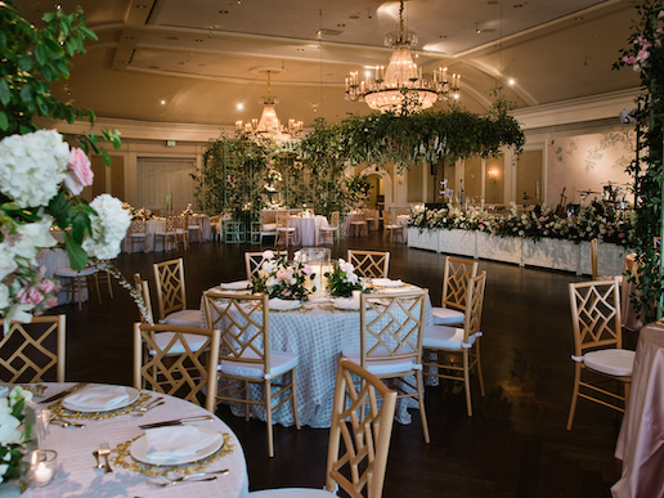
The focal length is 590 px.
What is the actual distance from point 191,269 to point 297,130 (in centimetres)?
601

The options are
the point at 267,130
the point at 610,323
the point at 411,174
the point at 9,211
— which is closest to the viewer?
the point at 9,211

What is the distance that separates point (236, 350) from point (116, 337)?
9.24 feet

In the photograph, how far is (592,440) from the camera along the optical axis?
3.44m

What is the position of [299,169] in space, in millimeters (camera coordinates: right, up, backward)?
(-899, 2197, -16335)

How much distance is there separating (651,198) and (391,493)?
2715 millimetres

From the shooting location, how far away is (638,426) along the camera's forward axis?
9.03ft

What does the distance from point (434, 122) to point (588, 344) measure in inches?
187

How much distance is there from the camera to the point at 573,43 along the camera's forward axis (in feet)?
37.9

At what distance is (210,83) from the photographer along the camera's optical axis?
58.7 ft

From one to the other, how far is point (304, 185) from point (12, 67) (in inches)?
628

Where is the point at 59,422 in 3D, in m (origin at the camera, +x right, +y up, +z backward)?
(-0.89, -0.57, -1.97)

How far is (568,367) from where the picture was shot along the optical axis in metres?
4.77

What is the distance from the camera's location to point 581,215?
9559mm

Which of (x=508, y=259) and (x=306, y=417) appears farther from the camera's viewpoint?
(x=508, y=259)

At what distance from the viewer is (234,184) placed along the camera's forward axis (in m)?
15.6

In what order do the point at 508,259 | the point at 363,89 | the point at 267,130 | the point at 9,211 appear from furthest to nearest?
1. the point at 267,130
2. the point at 508,259
3. the point at 363,89
4. the point at 9,211

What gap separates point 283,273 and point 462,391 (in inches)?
62.9

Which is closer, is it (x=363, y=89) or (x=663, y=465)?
(x=663, y=465)

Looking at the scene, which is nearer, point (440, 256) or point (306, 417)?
point (306, 417)

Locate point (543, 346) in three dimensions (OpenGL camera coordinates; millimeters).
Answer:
(1945, -899, -5381)

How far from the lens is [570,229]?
9.63 meters

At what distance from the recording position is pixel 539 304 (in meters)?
7.26
